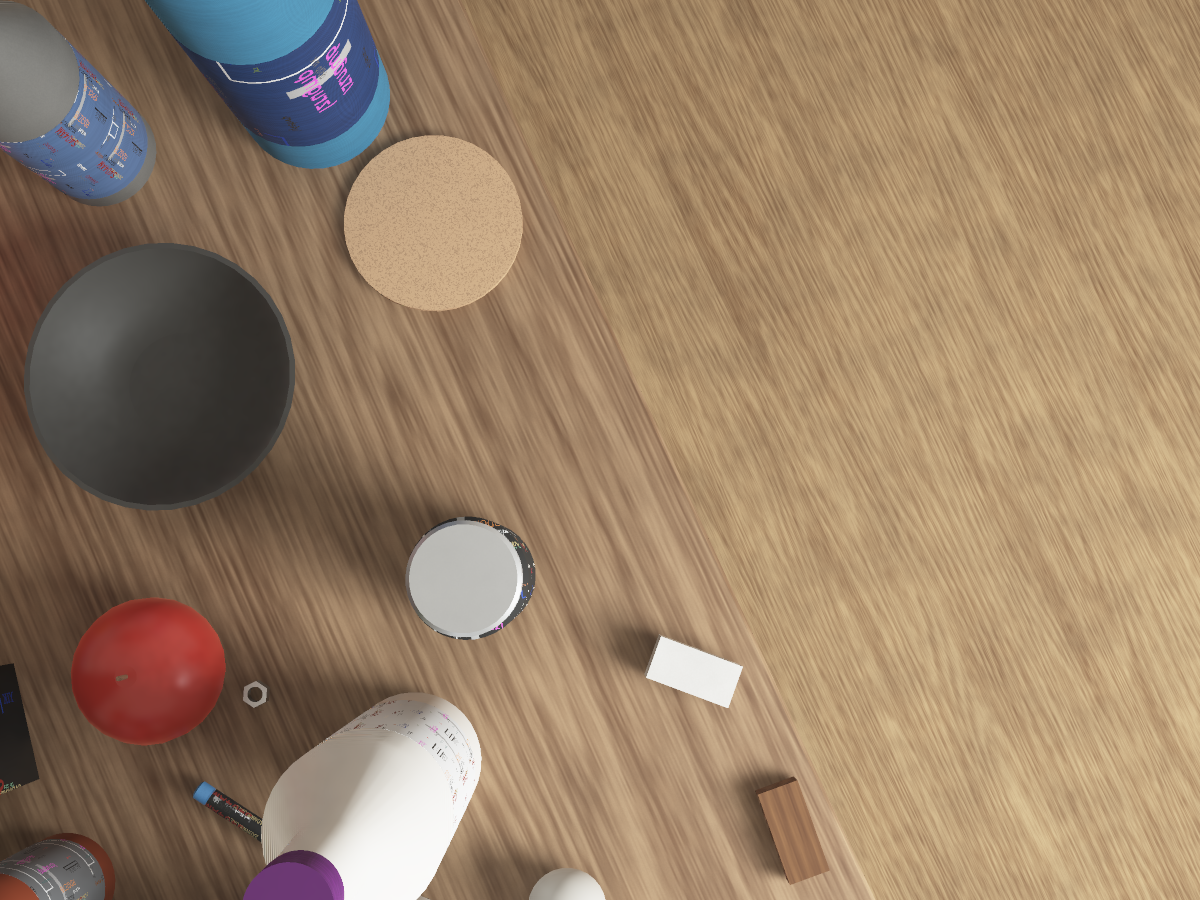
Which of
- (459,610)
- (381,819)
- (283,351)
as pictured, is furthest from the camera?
(283,351)

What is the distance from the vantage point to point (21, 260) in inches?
28.65

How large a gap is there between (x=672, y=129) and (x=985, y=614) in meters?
0.662

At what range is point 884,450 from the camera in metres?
1.437

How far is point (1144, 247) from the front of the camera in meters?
1.461

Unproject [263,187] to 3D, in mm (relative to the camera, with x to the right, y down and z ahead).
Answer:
(-196, -153, 733)

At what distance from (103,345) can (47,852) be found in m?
0.275

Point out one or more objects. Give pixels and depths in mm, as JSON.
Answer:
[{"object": "bottle", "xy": [370, 805], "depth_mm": 486}, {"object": "bowl", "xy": [159, 376], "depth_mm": 719}]

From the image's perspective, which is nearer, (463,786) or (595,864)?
(463,786)

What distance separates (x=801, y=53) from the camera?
1476mm

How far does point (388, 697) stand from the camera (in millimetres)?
709

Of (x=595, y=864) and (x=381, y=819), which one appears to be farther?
(x=595, y=864)

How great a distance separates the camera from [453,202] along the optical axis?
0.730 m

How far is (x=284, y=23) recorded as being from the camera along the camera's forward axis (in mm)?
555

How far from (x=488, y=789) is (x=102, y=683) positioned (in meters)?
0.214

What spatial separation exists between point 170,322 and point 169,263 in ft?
0.128

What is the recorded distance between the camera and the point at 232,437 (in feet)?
2.340

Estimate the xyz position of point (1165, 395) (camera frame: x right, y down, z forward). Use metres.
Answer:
(0.650, -0.063, 1.446)
